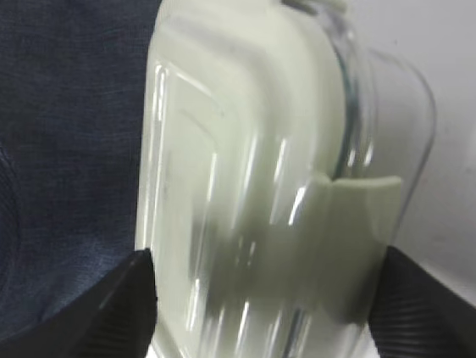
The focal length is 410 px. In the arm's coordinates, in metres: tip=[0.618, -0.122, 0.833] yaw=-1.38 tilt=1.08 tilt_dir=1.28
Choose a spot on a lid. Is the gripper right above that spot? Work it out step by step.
Lid: at (247, 211)
Going straight down, the gripper lands at: (261, 273)
Offset right in the picture ≈ 0.011 m (as if seen from straight overhead; perspective puts the point's pixel left of the landing spot)
Offset up in the picture ≈ 0.019 m
Picture right, in the arm's axes = (cos(yaw), sin(yaw)) = (cos(-1.38), sin(-1.38)) = (0.190, -0.982)
Picture up, in the arm's axes = (-sin(yaw), cos(yaw)) = (0.982, 0.190)
Move = offset right * picture right + offset up * picture up = 0.011 * (0.190, -0.982) + 0.019 * (0.982, 0.190) = (0.021, -0.007) m
New position = tip + move = (0.618, -0.122) + (0.021, -0.007) = (0.639, -0.129) m
Length of the move = sqrt(0.021^2 + (-0.007)^2) = 0.022 m
Lined up (within 0.02 m)? 0.022 >= 0.02, so no
